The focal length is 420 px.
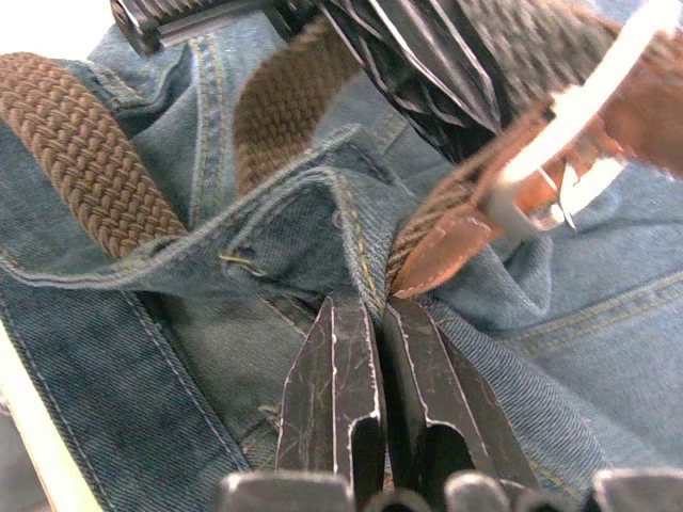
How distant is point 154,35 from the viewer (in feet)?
0.34

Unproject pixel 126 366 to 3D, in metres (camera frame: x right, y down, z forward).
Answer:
(-0.066, 0.034, 0.127)

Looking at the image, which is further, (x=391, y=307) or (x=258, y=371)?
(x=258, y=371)

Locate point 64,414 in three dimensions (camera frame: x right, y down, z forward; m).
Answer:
(-0.079, 0.045, 0.118)

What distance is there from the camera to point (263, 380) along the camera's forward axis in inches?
4.91

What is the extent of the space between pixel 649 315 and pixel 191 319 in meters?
0.20

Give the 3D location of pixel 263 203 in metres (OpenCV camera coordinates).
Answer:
(-0.019, -0.012, 0.100)

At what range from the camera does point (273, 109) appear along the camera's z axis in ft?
0.39

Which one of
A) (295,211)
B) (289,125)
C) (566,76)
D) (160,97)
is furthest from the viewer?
(160,97)

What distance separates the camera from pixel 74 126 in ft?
0.41

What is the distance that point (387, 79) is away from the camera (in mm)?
96

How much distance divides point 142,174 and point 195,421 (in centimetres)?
7.9

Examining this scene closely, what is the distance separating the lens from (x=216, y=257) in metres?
0.11

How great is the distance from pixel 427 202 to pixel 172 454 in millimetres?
100

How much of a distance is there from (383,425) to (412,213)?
5.0 cm

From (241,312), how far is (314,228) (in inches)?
1.80

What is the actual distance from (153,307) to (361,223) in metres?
0.08

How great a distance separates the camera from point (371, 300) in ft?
0.27

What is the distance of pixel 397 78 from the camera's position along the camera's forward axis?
9.4 cm

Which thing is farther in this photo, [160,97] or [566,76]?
[160,97]

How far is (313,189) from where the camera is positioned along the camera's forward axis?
0.10 meters

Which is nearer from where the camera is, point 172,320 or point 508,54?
point 508,54

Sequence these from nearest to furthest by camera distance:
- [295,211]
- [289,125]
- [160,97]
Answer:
[295,211] → [289,125] → [160,97]
